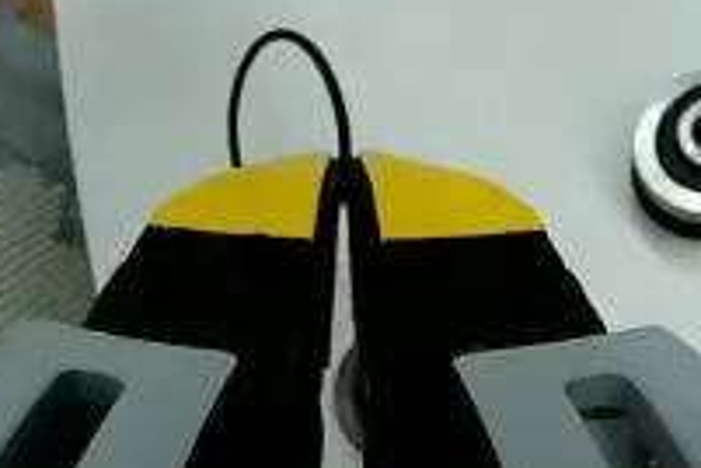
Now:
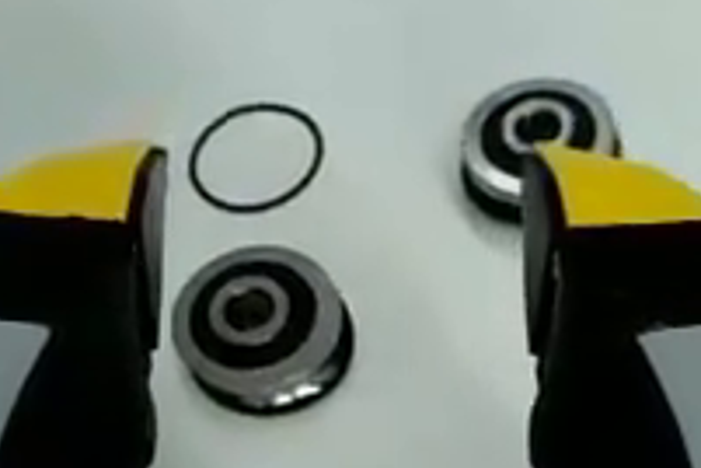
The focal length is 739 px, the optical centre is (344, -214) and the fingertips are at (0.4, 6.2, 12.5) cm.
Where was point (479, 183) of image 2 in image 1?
[652, 196]
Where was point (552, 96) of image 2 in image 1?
out of view
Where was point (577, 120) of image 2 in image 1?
out of view
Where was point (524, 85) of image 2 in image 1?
[696, 77]
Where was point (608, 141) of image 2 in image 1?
out of view
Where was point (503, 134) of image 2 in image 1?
[680, 138]
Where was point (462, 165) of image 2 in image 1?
[631, 175]
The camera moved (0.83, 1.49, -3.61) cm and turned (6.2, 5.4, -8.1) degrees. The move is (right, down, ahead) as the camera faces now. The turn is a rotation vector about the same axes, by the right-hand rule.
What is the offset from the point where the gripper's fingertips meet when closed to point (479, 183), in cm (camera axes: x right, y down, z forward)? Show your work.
Same point in image 1: (652, 196)
Lens distortion: too large to triangulate
Estimated depth ≈ 16.8 cm
Right of the camera ≈ 3.5 cm
Down from the camera ≈ 10.2 cm
From the fingertips = (right, down, depth) − fingertips = (3.5, 10.2, 16.8) − (0.4, 6.2, 12.5) = (3.1, 4.0, 4.3) cm
Between the fingers? no
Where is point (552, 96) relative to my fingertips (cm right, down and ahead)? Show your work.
Same point in image 1: out of view, so can't triangulate
Estimated depth ≈ 18.5 cm
Right of the camera ≈ 5.7 cm
Down from the camera ≈ 8.5 cm
From the fingertips = (right, down, depth) − fingertips = (5.7, 8.5, 18.5) − (0.4, 6.2, 12.5) = (5.3, 2.3, 6.0) cm
Between the fingers? no
